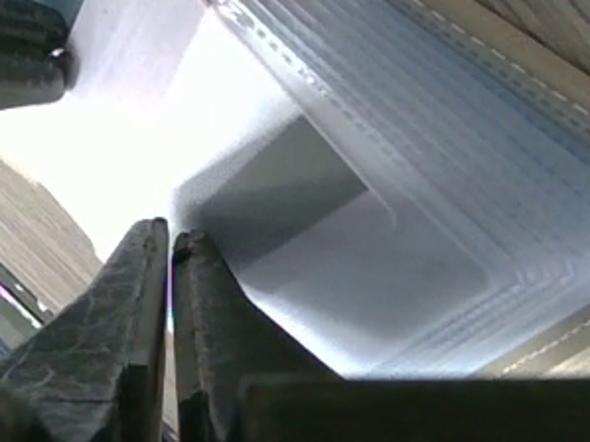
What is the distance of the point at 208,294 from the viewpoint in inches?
4.31

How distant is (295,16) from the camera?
0.110m

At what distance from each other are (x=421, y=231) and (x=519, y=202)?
0.044 feet

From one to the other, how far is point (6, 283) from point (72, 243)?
65 millimetres

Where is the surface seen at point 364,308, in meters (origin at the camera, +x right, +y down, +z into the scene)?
(0.010, 0.013, 0.133)

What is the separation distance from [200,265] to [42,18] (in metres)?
0.050

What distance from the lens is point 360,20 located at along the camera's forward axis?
11.0 cm

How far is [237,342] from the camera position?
9.3cm

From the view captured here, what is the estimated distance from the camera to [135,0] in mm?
119

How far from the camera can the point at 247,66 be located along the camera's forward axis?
112 millimetres

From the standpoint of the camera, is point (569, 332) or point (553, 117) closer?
point (553, 117)

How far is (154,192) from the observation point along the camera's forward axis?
14.2 centimetres

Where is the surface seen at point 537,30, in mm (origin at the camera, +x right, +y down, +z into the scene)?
(30, -24, 109)

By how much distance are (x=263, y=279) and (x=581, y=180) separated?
50 millimetres

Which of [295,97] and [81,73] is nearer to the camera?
[295,97]

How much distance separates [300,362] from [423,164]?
0.036m

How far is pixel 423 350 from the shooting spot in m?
0.137

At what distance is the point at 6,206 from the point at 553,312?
6.43 inches

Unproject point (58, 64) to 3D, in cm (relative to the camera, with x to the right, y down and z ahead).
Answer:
(-4.0, -2.6, 13.9)

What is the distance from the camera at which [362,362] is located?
14.0 cm
